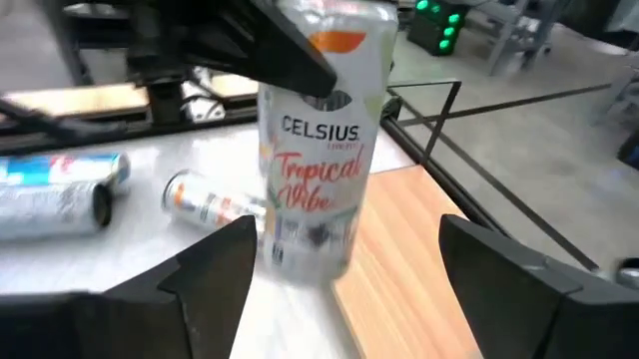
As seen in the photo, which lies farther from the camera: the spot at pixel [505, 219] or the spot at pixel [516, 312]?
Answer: The spot at pixel [505, 219].
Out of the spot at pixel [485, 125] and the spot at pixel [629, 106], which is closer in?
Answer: The spot at pixel [485, 125].
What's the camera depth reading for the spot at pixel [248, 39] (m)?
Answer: About 0.136 metres.
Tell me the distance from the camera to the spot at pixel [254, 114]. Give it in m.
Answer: About 0.573 metres.
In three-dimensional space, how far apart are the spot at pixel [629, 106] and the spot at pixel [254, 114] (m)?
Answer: About 3.460 metres.
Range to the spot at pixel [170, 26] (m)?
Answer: About 0.137 metres.
